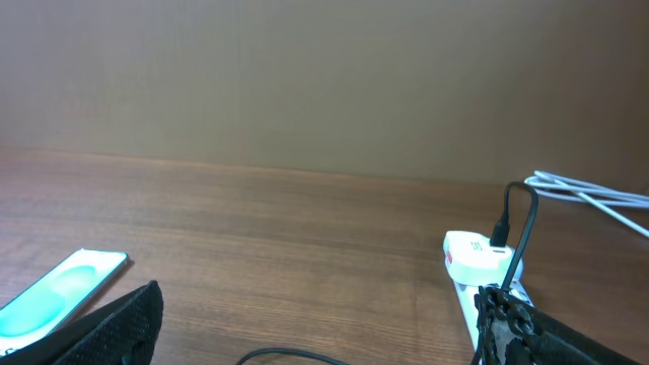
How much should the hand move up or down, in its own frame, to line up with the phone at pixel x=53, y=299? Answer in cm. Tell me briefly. Move the gripper 16.8 cm down.
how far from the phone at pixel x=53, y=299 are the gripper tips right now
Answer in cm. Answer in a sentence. The distance from the fingertips to the phone at pixel x=53, y=299 is 35.7 cm.
